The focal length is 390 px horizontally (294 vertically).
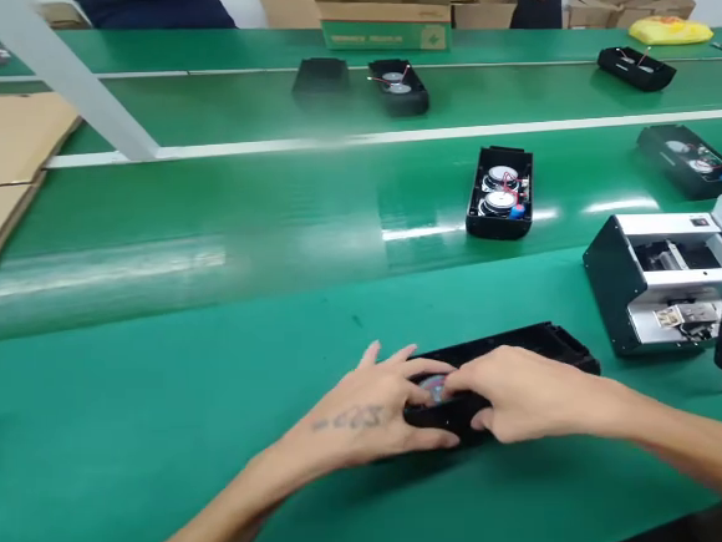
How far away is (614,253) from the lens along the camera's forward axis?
397mm

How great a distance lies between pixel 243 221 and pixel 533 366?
53.6cm

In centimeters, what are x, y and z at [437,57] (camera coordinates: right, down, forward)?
(19.2, -81.5, 102.9)

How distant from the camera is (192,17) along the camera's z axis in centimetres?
138.9

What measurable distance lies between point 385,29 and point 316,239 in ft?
2.960

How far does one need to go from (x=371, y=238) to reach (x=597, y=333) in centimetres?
37.0

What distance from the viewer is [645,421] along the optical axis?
9.64 inches

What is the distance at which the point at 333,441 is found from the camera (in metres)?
0.328

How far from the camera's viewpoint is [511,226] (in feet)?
1.757

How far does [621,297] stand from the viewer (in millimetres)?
392

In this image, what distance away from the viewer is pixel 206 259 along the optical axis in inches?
25.37

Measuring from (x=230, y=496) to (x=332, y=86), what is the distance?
0.890 m

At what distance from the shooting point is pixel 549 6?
143.0cm

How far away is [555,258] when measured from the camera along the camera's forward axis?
1.747 feet

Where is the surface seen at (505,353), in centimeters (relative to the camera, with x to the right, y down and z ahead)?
(11.6, 9.2, 32.3)

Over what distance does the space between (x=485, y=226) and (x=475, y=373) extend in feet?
1.007

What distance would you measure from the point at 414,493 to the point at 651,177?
0.811 m

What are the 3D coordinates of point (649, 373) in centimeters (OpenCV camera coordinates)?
(33.3, 17.1, 41.6)
